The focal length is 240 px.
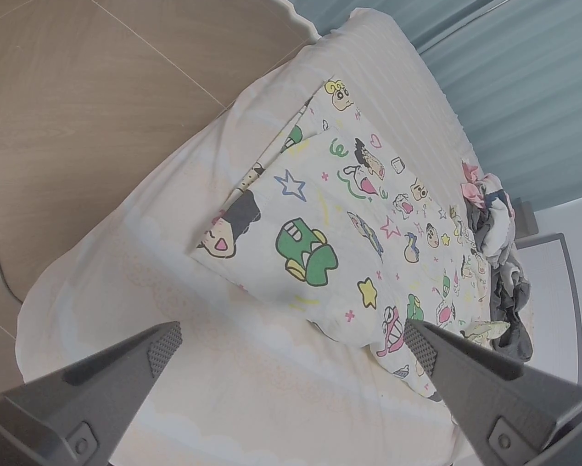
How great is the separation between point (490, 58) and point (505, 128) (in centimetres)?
50.2

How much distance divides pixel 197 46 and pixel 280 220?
858 mm

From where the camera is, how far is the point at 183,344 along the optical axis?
0.120 m

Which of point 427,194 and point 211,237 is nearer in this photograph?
point 211,237

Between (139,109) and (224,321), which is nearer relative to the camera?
(224,321)

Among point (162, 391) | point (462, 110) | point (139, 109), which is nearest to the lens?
point (162, 391)

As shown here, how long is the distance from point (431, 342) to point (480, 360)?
0.88 inches

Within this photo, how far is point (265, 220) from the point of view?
15.3cm

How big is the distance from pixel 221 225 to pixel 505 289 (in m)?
0.987

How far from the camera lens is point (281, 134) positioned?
203 millimetres

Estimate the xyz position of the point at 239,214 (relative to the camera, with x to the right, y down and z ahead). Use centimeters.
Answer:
(-3.2, -1.1, 14.5)

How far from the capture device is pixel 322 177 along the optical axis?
0.660ft

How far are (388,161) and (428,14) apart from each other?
1.312 meters

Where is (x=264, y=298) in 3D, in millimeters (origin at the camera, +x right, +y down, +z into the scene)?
(-16, 40, 145)

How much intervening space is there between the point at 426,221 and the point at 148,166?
23.67 inches

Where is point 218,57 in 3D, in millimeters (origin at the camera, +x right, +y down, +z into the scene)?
(-262, -617, 690)

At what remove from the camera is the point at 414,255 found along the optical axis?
0.918 ft

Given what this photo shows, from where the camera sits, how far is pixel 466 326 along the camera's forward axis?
37.9 cm

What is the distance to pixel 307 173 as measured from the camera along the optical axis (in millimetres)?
190

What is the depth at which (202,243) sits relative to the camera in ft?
0.427

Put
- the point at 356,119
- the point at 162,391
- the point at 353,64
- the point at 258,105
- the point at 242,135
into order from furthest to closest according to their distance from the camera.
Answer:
the point at 353,64
the point at 356,119
the point at 258,105
the point at 242,135
the point at 162,391

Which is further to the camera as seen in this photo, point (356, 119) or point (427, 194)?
point (427, 194)

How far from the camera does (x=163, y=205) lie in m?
0.149
